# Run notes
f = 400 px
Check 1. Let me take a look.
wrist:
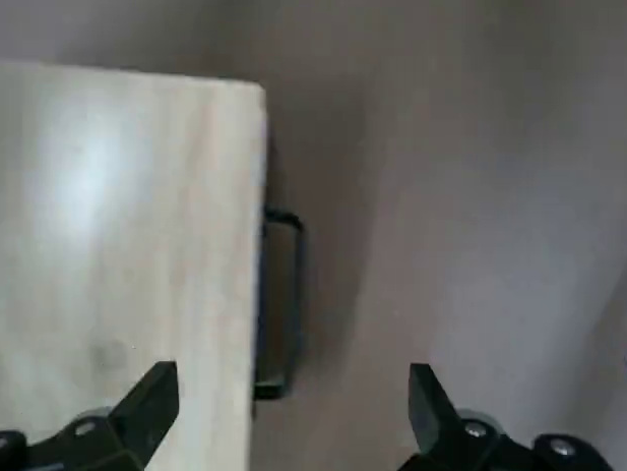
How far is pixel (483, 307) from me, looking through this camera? 49.1 cm
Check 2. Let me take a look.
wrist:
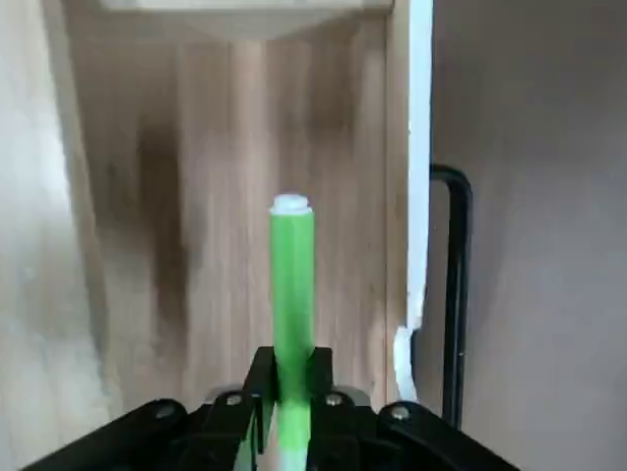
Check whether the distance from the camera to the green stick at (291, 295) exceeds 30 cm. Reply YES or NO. NO
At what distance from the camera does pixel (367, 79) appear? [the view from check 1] 41.8 cm
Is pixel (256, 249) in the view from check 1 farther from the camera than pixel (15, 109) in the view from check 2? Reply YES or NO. YES
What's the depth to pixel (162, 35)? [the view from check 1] 39.1 cm
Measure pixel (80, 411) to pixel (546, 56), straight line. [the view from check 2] 36.8 cm
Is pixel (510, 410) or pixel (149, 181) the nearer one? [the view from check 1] pixel (149, 181)
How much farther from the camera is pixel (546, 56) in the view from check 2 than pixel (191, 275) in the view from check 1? 4.0 cm
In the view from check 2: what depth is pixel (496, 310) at 34.7 cm
